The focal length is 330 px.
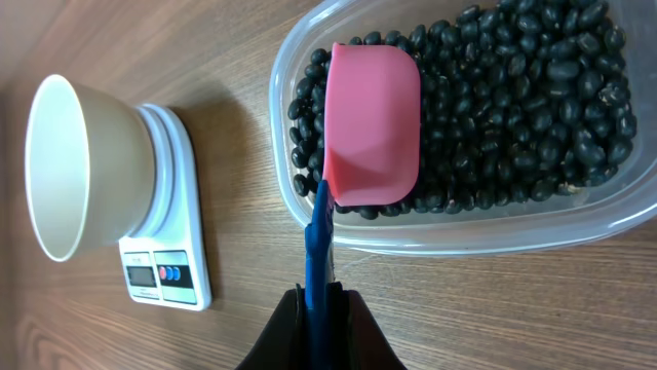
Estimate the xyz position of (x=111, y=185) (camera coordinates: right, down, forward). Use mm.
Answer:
(-173, 1, 268)

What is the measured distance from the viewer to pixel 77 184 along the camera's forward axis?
1.215 ft

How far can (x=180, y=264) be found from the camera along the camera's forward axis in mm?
327

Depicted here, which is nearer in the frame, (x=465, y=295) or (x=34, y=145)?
(x=465, y=295)

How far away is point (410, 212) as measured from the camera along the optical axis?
0.546 ft

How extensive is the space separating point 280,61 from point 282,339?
141 millimetres

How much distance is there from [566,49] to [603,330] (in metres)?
0.130

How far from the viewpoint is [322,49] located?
166 millimetres

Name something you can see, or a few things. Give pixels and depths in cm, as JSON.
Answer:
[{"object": "pink scoop", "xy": [372, 122], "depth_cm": 12.8}, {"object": "tub", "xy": [463, 236], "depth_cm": 12.6}, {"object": "black beans", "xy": [513, 103], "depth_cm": 15.3}]

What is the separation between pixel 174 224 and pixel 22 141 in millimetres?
666

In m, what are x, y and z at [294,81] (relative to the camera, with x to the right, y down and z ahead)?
(-0.016, -0.053, 0.173)

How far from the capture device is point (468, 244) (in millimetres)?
124

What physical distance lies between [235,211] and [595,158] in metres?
0.263

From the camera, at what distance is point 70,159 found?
1.197 ft

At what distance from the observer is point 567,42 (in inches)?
5.30

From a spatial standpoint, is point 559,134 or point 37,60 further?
point 37,60

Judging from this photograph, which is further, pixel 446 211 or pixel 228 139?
pixel 228 139

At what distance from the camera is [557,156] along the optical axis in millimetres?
136
